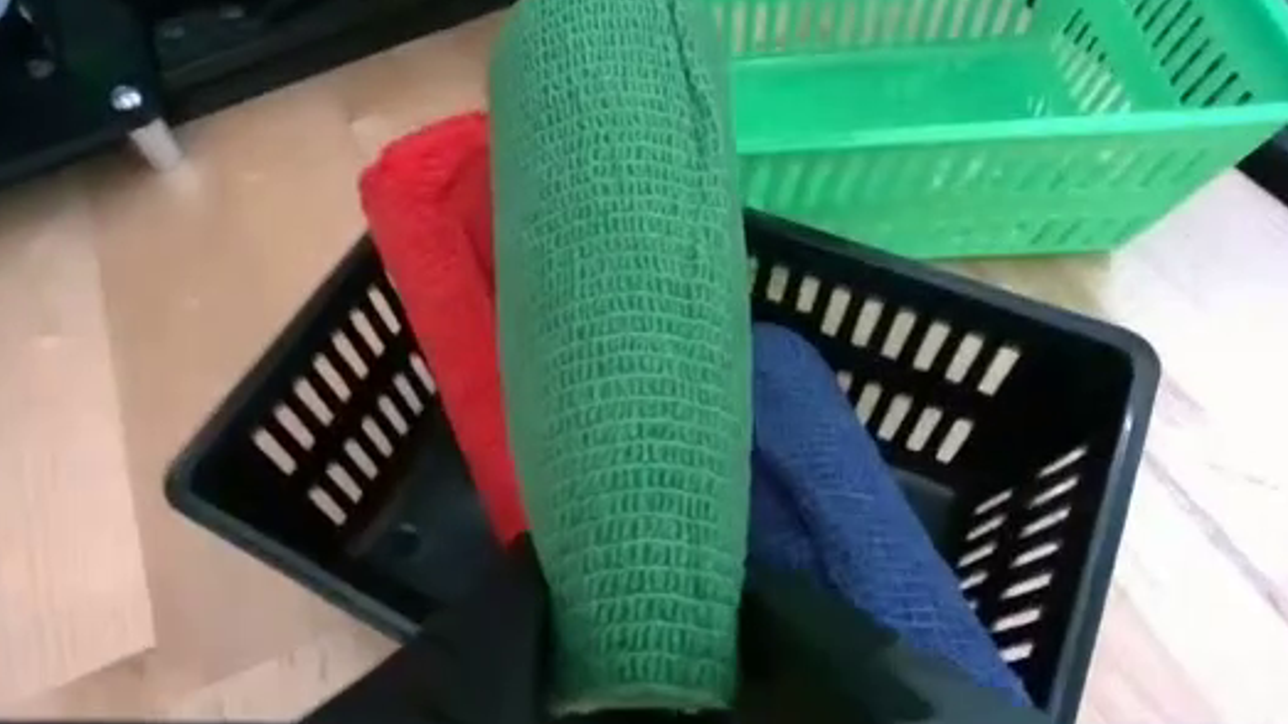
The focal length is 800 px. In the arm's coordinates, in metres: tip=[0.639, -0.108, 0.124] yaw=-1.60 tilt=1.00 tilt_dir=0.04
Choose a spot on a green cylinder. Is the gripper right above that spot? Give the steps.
Green cylinder: at (619, 348)
Where the gripper would land: (619, 568)
Error right in the picture ≈ 0.003 m
Error up in the picture ≈ 0.010 m
Picture right, in the arm's axes = (cos(yaw), sin(yaw)) = (cos(-1.60), sin(-1.60)) = (-0.029, -1.000)
Picture up, in the arm's axes = (-sin(yaw), cos(yaw)) = (1.000, -0.029)
Move = error right × picture right + error up × picture up = 0.003 × (-0.029, -1.000) + 0.010 × (1.000, -0.029) = (0.010, -0.003) m
New position = tip + move = (0.639, -0.108) + (0.010, -0.003) = (0.649, -0.111) m
Distance to move = √(0.010² + (-0.003)²) = 0.010 m
Lined up (within 0.02 m)? 0.010 < 0.02, so yes
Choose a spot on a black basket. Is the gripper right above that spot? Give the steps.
Black basket: at (284, 446)
Where the gripper would land: (619, 568)
Error right in the picture ≈ -0.073 m
Error up in the picture ≈ 0.053 m
Picture right, in the arm's axes = (cos(yaw), sin(yaw)) = (cos(-1.60), sin(-1.60)) = (-0.029, -1.000)
Picture up, in the arm's axes = (-sin(yaw), cos(yaw)) = (1.000, -0.029)
Move = error right × picture right + error up × picture up = -0.073 × (-0.029, -1.000) + 0.053 × (1.000, -0.029) = (0.055, 0.071) m
New position = tip + move = (0.639, -0.108) + (0.055, 0.071) = (0.694, -0.037) m
Distance to move = √(0.055² + 0.071²) = 0.090 m
Lined up (within 0.02 m)? 0.090 ≥ 0.02, so no
